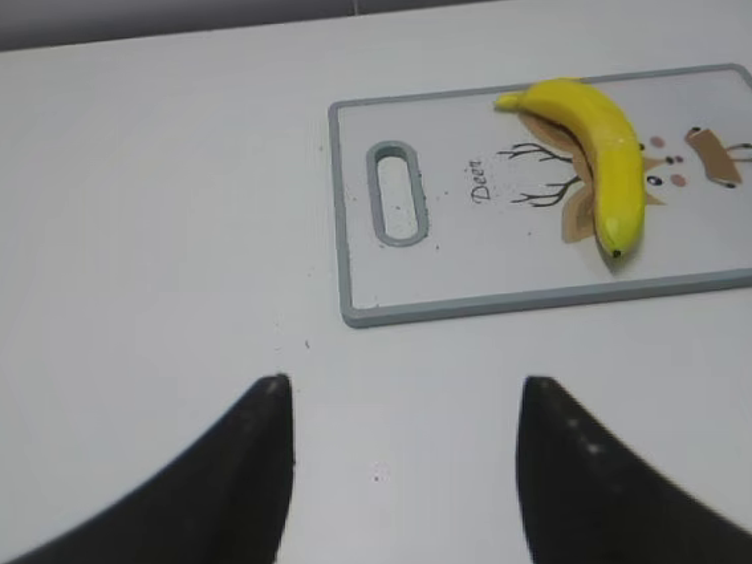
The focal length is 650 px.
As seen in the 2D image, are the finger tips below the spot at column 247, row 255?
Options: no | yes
yes

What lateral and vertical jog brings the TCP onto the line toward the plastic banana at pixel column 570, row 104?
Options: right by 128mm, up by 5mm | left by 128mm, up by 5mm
right by 128mm, up by 5mm

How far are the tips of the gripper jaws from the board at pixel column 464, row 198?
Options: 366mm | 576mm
366mm

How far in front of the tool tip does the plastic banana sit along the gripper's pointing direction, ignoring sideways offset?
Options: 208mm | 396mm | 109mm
396mm

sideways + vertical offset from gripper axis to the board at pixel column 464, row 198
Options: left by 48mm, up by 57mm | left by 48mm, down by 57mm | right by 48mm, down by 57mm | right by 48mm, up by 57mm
right by 48mm, down by 57mm

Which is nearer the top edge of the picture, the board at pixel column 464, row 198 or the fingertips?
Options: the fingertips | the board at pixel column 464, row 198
the board at pixel column 464, row 198

